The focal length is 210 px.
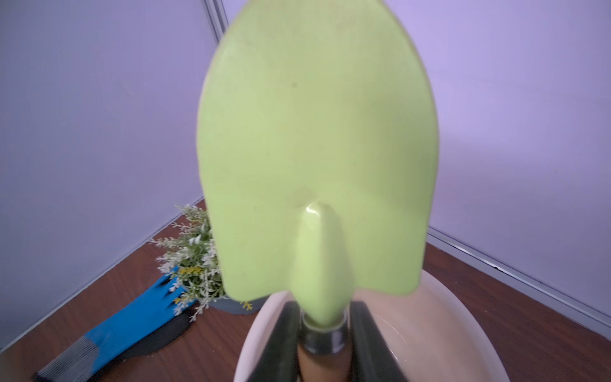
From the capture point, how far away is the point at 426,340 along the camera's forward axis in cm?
22.6

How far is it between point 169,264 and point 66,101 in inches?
12.02

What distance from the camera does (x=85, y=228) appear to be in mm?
422

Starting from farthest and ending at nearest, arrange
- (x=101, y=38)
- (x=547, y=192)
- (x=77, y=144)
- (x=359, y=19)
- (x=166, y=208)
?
1. (x=166, y=208)
2. (x=77, y=144)
3. (x=101, y=38)
4. (x=547, y=192)
5. (x=359, y=19)

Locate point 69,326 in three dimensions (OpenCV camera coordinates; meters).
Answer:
(-0.450, 0.227, 0.390)

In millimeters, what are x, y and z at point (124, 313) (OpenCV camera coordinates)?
(-338, 199, 376)

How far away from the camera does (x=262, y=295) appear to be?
3.07 inches

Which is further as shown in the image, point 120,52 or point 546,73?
point 120,52

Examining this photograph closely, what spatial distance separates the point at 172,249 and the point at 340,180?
32.2cm

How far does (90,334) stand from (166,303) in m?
0.116

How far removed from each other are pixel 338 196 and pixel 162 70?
524 mm

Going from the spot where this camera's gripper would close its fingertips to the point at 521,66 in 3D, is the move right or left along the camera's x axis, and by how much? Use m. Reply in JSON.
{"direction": "right", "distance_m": 0.229}

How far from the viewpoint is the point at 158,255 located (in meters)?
0.482

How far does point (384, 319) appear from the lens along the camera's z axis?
267mm

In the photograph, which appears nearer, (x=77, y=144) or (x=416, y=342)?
(x=416, y=342)

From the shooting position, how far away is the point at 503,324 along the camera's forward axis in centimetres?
35.9

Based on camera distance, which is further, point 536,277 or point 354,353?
point 536,277

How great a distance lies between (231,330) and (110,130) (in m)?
0.404

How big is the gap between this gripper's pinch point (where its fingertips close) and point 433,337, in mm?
190

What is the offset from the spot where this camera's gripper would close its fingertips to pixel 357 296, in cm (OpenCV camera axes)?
(5.0, 6.9, 16.9)

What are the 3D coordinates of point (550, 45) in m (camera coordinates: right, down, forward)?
(0.239, -0.141, 0.218)

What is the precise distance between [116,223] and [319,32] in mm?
605

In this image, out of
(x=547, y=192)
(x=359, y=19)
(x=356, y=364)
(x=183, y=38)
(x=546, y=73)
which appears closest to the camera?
(x=359, y=19)

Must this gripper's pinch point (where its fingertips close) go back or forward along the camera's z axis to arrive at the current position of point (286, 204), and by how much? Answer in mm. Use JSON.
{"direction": "back", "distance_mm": 34}

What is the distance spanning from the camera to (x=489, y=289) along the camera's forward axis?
1.304ft

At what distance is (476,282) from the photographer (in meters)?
0.407

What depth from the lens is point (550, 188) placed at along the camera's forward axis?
28.5cm
